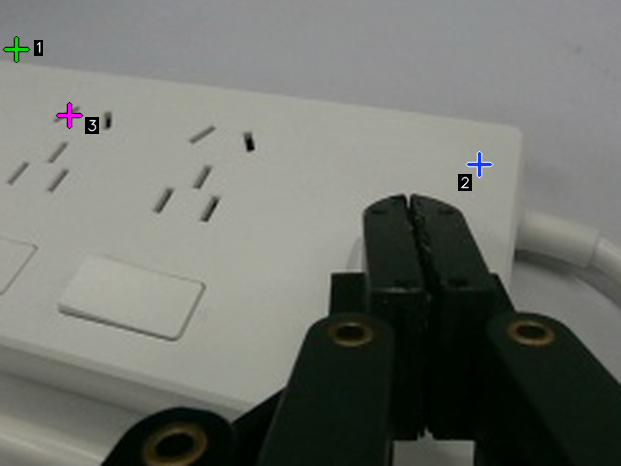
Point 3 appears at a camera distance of 0.16m.
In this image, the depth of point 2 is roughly 0.13m.
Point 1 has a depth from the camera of 0.23m.
